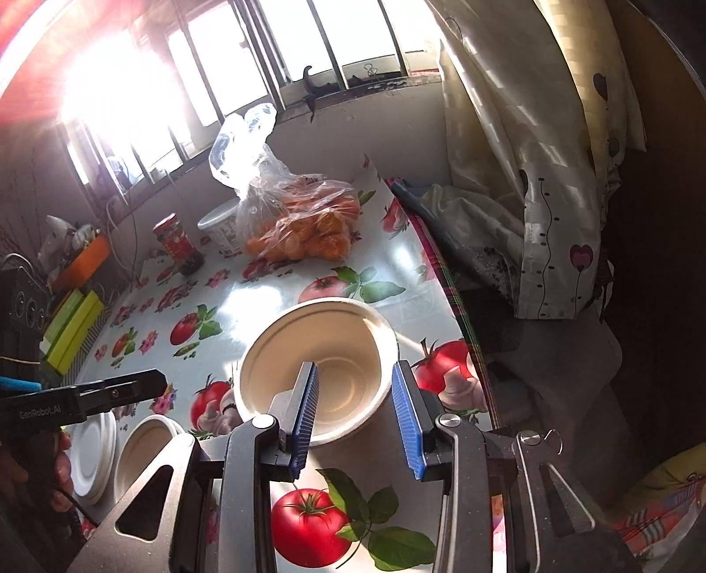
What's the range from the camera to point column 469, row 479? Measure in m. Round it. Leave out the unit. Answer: 0.05
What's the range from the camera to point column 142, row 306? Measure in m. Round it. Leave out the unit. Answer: 0.51
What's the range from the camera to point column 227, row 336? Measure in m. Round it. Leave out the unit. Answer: 0.33
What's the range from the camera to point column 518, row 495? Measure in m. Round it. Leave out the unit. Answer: 0.05
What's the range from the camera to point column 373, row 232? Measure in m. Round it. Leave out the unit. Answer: 0.40
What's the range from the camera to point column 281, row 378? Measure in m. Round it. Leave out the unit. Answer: 0.23
